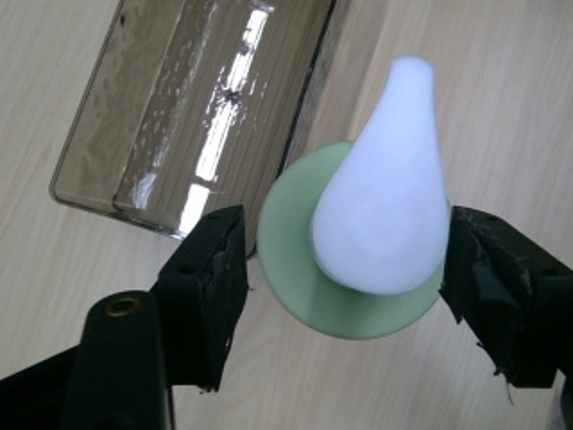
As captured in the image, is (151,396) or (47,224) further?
(47,224)

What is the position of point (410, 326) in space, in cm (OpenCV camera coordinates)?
(10.5, 9.4, 31.9)

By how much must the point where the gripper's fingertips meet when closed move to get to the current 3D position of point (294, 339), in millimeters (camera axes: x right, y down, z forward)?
(-10, 98, 218)

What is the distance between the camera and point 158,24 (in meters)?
0.342

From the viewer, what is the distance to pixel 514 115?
323 mm

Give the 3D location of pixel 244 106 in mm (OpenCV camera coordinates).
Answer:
(-37, -97, 353)

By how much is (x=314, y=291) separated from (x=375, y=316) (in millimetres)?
25

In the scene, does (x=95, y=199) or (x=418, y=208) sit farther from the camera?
(x=95, y=199)

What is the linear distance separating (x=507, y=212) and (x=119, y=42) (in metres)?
0.340

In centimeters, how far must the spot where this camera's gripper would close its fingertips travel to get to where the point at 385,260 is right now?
1.5

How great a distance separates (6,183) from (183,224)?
0.575 feet

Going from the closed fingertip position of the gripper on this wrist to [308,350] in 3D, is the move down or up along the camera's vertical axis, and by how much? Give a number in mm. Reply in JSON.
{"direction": "down", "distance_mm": 107}

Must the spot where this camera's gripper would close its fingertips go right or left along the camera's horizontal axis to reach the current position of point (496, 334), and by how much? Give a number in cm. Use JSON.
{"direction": "right", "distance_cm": 2.5}

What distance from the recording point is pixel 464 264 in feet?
0.292

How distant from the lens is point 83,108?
0.287 m

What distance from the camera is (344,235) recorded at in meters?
0.115

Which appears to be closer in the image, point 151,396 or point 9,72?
point 151,396

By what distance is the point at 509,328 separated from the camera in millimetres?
73

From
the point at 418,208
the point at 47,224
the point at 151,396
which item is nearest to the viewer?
the point at 151,396

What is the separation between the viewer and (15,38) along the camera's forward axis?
39.0cm

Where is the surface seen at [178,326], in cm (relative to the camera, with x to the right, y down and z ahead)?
(-2.0, 2.1, 7.5)

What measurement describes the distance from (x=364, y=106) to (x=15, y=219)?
1.096 ft

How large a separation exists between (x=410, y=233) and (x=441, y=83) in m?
0.290

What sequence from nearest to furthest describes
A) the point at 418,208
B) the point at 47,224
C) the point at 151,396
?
the point at 151,396
the point at 418,208
the point at 47,224

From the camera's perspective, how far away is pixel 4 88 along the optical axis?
0.386 m

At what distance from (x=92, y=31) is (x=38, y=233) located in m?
0.196

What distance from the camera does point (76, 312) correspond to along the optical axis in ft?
1.169
